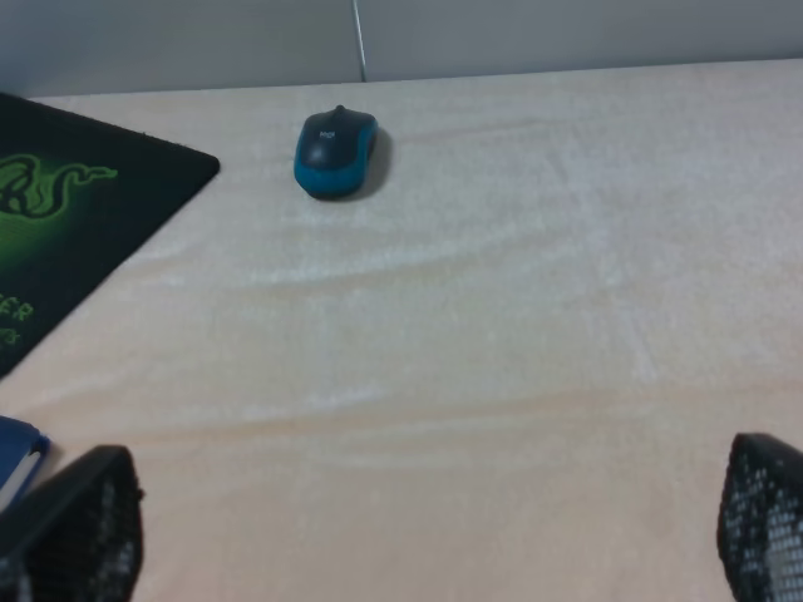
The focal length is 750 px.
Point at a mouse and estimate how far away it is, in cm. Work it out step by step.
Position in the image: (335, 151)
Opposite edges: (298, 143), (368, 163)
Apparent size = sqrt((368 - 298)^2 + (163 - 143)^2) = 73 px
True size: about 5.3 cm
Depth = focal length * true size / apparent size = 750 * 5.3 / 73 = 54.5 cm
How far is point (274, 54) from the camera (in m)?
0.660
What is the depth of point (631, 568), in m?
0.360
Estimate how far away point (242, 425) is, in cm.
43.4
